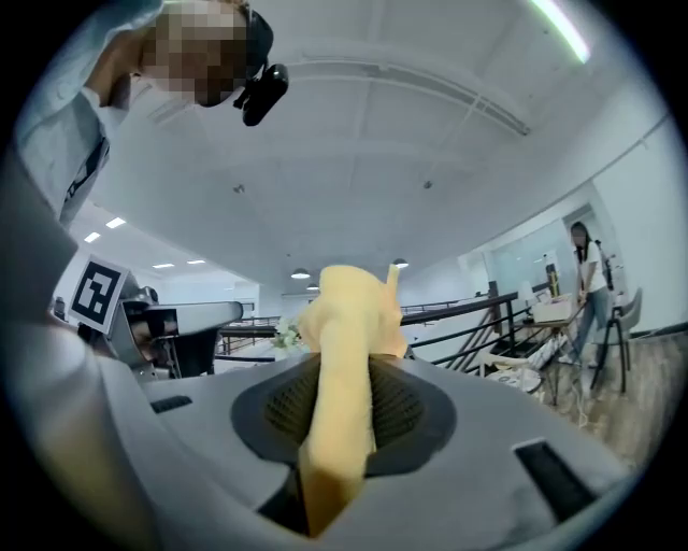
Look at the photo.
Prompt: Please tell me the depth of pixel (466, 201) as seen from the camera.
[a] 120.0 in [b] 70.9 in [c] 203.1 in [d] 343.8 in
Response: [a]

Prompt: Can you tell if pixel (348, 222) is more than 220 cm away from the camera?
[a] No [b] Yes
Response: [b]

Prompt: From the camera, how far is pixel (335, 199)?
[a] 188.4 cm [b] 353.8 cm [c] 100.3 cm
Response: [b]

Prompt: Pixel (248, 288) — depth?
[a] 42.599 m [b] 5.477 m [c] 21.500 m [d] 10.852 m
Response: [b]

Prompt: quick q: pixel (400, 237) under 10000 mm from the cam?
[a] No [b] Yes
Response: [b]

